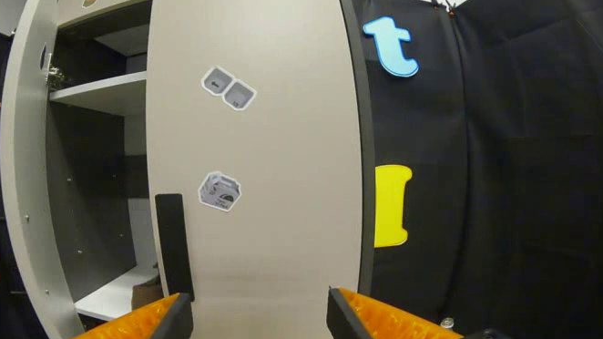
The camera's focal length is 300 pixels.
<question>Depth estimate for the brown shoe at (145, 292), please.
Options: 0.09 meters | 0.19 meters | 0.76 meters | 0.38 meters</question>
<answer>0.38 meters</answer>
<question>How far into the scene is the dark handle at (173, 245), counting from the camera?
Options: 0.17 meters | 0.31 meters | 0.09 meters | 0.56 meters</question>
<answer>0.31 meters</answer>
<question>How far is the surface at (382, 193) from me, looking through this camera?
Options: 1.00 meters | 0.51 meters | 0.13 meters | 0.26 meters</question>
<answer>1.00 meters</answer>
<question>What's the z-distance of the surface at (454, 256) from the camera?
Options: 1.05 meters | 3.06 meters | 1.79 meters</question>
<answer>1.05 meters</answer>
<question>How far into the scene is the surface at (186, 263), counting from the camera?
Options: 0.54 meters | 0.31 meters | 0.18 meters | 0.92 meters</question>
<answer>0.31 meters</answer>
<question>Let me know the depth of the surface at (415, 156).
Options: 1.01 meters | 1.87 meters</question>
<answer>1.01 meters</answer>
